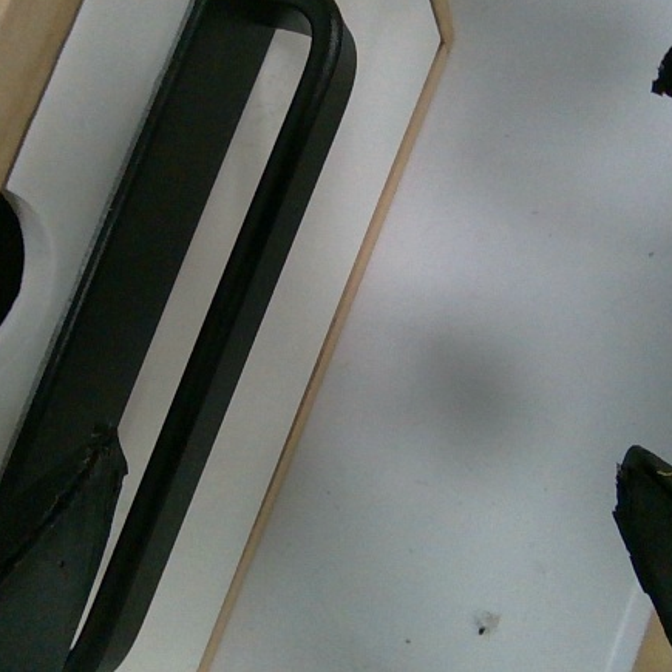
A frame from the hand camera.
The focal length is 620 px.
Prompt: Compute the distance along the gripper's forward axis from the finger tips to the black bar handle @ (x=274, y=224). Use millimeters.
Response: 42 mm

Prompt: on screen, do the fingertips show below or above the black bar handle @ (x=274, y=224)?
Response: below

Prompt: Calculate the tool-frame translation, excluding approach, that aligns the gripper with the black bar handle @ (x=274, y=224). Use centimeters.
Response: left 1.5 cm / up 2.1 cm

